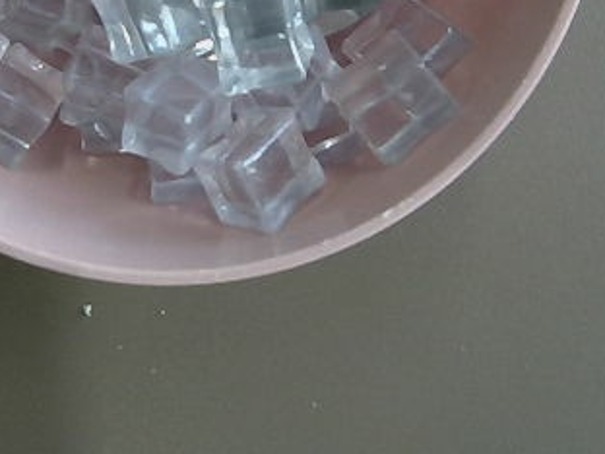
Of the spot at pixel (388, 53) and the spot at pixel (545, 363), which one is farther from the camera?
spot at pixel (545, 363)
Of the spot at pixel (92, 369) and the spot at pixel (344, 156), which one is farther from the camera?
spot at pixel (92, 369)
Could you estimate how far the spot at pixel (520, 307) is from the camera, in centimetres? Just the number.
32.4
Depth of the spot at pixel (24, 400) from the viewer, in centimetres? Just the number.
30.8
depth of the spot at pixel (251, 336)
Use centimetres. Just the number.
31.4
